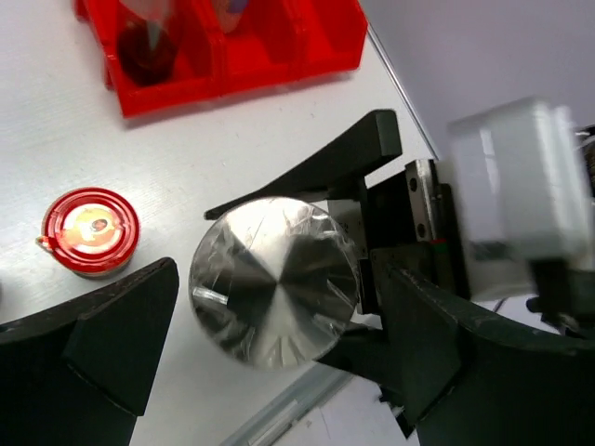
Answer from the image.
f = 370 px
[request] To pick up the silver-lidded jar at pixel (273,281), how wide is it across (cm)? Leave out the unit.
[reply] 6.9
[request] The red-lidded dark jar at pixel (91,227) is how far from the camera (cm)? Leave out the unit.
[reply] 27.2
